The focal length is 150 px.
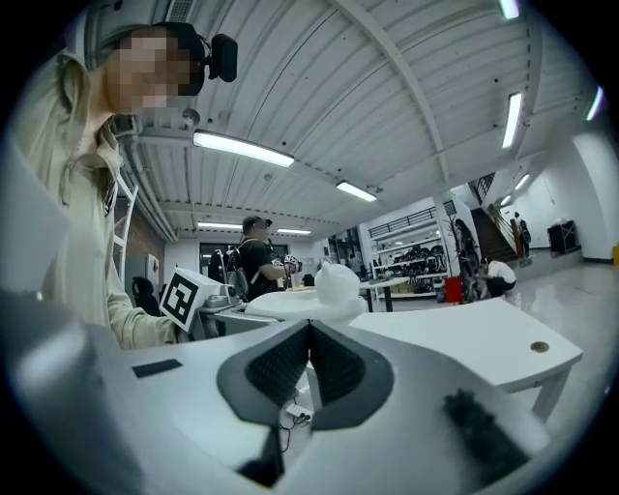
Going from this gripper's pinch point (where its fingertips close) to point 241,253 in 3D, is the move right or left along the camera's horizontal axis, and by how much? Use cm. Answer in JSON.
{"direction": "left", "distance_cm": 51.6}

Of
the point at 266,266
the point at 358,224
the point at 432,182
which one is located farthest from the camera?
the point at 358,224

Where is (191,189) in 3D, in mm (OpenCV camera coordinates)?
(-2292, -1100, 2250)

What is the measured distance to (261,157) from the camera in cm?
157.1

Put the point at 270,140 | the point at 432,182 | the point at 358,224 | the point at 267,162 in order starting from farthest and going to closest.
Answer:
the point at 358,224
the point at 432,182
the point at 267,162
the point at 270,140

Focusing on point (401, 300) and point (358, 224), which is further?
point (358, 224)

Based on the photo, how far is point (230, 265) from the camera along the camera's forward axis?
3.174 feet

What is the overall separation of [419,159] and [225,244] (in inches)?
213.60

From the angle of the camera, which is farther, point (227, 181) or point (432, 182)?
point (432, 182)

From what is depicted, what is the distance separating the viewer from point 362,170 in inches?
101.85

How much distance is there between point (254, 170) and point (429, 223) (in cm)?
398.9

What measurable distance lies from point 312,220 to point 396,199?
2598 millimetres

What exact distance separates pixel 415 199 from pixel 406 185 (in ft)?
2.129

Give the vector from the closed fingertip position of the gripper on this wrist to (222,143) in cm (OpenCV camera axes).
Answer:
(-93.3, -114.9, 112.4)

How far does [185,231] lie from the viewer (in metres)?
3.678

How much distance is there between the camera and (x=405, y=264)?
3.348m

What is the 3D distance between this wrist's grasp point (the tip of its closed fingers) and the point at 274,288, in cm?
100.7

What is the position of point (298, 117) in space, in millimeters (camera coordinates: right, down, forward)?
(-154, -1578, 1445)

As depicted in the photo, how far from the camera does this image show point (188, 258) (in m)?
3.669

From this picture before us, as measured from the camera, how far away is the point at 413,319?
2.090 ft

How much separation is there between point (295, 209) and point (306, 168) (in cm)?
154.5

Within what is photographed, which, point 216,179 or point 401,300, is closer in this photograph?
point 216,179

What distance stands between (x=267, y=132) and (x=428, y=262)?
4.048 meters

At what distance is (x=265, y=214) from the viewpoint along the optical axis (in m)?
3.733

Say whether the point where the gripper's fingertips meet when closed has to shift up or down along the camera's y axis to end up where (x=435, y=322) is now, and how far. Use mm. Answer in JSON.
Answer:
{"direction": "down", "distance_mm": 321}

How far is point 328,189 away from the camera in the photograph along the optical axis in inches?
122.67

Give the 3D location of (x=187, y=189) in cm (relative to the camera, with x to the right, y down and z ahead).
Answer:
(-245.1, -111.1, 227.5)
